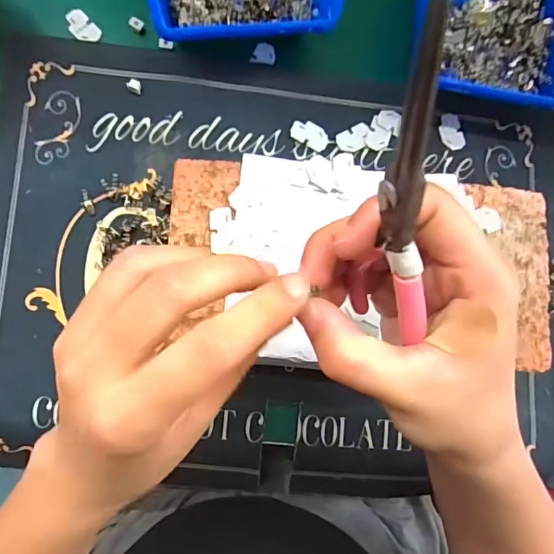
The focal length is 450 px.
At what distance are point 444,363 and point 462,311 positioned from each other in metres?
0.019

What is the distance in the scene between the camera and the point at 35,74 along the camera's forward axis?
1.004 ft

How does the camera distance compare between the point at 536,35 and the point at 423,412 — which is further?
the point at 536,35

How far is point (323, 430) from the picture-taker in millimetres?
287

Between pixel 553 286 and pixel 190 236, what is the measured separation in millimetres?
253

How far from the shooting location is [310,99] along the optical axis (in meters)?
0.327

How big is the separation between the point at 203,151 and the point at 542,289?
9.05 inches

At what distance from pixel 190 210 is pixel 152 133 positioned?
8.6 cm

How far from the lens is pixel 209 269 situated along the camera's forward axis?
0.152 meters

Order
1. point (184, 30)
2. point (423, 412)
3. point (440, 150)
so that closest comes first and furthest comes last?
point (423, 412) < point (184, 30) < point (440, 150)

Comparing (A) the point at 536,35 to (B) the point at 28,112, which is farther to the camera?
(A) the point at 536,35

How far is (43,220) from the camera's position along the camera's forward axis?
0.950ft

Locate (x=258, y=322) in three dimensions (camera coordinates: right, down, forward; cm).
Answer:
(-0.6, 1.5, 14.3)

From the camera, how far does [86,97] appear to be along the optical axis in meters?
0.307

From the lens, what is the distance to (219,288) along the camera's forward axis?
0.494ft

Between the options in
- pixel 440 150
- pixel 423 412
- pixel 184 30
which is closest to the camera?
pixel 423 412

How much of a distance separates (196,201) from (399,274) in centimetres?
14.2

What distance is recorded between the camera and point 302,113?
0.324 metres

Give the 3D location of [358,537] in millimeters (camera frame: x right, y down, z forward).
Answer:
(63, 205, 345)

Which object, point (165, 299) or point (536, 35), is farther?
point (536, 35)

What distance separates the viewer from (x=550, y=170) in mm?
350

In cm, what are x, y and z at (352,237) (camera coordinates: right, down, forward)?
(2.5, -1.3, 15.4)

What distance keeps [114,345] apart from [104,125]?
215 millimetres
